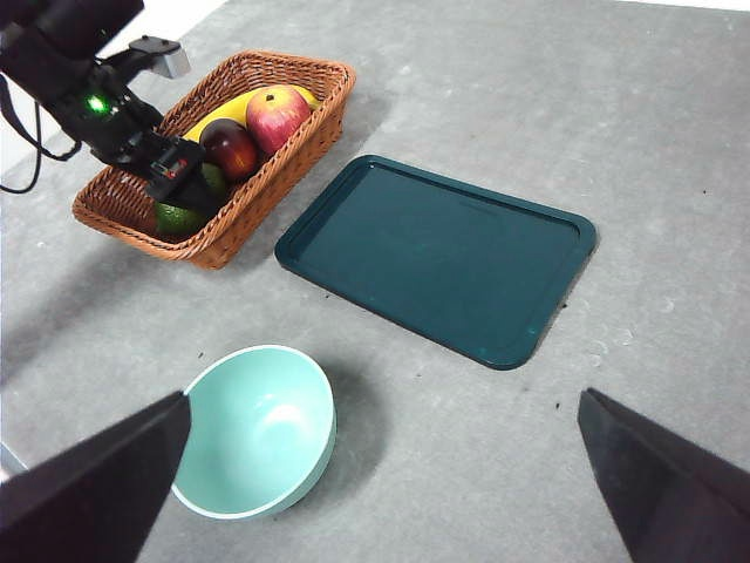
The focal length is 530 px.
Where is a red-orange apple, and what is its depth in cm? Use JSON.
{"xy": [278, 115], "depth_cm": 53.5}
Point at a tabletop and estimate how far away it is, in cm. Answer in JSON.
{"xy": [656, 235], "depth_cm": 44.1}
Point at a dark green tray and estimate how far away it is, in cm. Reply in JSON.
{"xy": [440, 252], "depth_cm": 47.5}
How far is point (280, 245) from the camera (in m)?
0.518
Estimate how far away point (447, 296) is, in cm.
44.5
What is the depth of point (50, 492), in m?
0.080
